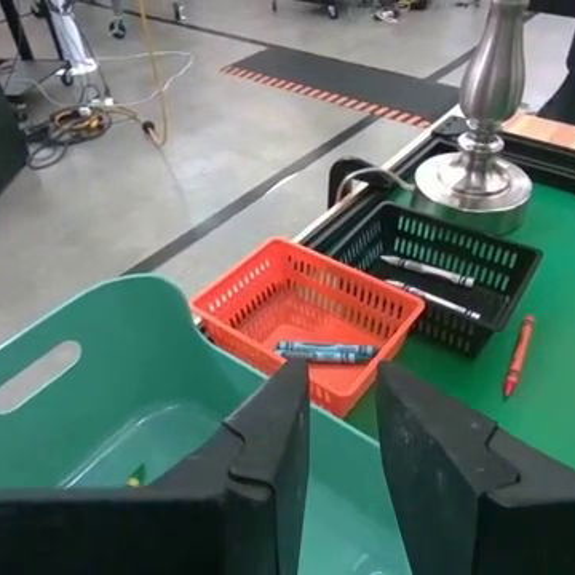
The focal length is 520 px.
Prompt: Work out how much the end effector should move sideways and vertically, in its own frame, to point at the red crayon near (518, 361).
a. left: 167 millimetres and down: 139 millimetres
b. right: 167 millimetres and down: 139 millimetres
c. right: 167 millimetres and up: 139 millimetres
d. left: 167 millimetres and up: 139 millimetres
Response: b.

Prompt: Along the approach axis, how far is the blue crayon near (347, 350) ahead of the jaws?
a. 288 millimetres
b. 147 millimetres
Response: a.

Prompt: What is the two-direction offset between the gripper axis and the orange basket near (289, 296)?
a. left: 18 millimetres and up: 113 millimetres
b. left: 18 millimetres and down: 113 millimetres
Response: b.

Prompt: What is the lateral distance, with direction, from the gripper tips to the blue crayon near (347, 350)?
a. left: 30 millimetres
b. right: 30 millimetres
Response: b.

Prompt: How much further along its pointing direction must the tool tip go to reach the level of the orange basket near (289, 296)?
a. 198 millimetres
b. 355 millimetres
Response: b.

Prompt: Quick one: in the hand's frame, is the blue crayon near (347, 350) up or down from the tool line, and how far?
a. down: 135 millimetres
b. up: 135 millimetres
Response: a.

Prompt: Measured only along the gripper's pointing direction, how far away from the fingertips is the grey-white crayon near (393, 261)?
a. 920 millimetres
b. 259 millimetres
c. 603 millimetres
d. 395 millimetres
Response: d.

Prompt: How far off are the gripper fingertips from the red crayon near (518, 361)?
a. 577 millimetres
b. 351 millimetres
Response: b.

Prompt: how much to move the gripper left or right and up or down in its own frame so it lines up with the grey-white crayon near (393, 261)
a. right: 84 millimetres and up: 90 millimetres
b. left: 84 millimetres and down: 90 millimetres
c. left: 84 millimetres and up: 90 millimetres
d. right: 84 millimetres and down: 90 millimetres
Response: d.

